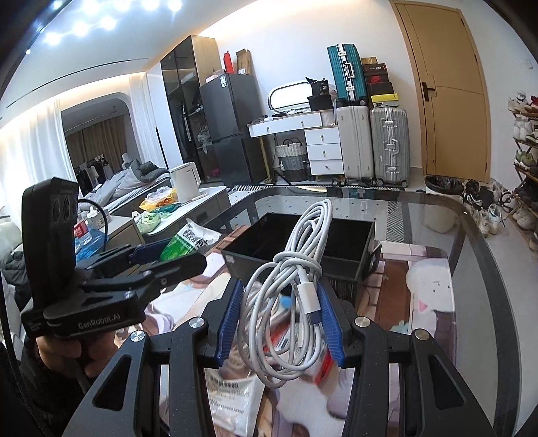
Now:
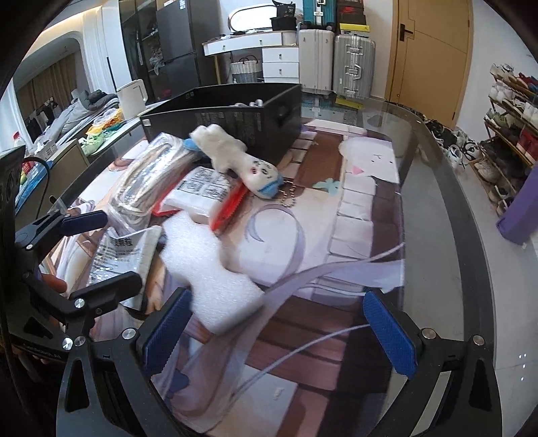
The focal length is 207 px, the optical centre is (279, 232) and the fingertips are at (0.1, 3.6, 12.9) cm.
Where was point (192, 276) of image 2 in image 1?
[305, 421]
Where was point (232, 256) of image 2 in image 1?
[330, 400]
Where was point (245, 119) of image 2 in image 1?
[338, 286]
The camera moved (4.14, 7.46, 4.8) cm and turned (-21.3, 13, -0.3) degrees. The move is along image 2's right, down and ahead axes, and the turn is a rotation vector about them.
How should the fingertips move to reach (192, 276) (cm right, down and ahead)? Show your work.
In image 1: (305, 421)
Lens distortion: too large to triangulate
Depth by eye ~ 11.2 cm
Right of the camera ~ -5.1 cm
Down from the camera ~ 2.6 cm
Offset = (right, down, depth) - fingertips = (-5.1, 2.6, 11.2) - (0.1, 3.6, 12.9) = (-5.2, -1.0, -1.7) cm
Between the fingers? no
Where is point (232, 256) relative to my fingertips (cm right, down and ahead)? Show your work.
In image 1: (330, 400)
Lens distortion: too large to triangulate
Depth by eye ~ 14.4 cm
Right of the camera = (x - centre x) * depth / focal length = (232 - 279) * 14.4 / 207 = -3.3 cm
Down from the camera = (y - centre y) * depth / focal length = (256 - 232) * 14.4 / 207 = 1.7 cm
Offset = (right, down, depth) - fingertips = (-3.3, 1.7, 14.4) - (0.1, 3.6, 12.9) = (-3.4, -1.9, 1.5) cm
Between the fingers? no
